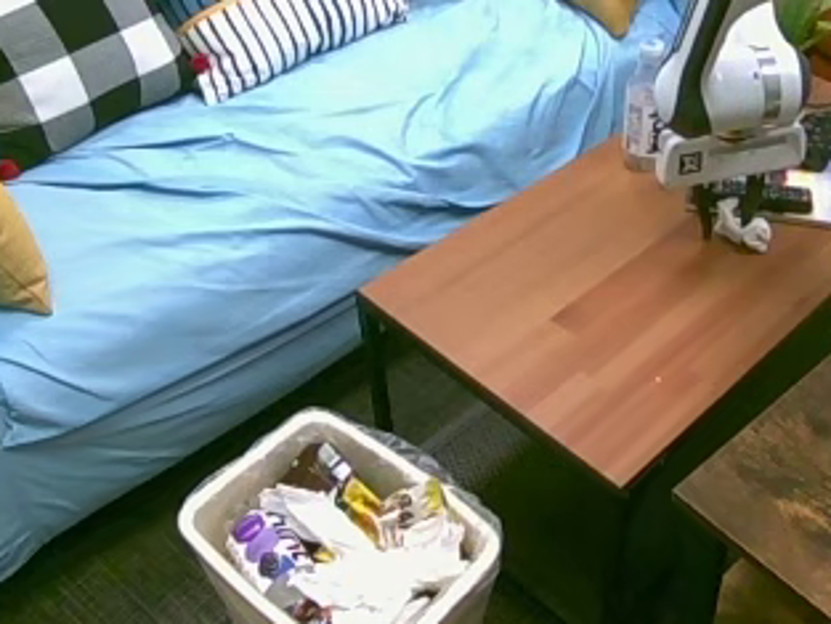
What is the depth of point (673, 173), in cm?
135.8
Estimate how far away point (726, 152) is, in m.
1.364
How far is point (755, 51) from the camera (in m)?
1.210
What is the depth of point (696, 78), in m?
1.148
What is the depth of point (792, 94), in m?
1.197
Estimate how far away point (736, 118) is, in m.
1.183
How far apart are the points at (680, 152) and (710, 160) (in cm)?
4.5
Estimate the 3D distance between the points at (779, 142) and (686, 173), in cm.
13.0
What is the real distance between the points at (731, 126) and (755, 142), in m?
0.189
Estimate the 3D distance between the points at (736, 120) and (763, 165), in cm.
21.7
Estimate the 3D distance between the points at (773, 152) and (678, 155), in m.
0.133
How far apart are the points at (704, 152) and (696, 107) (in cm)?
20.0
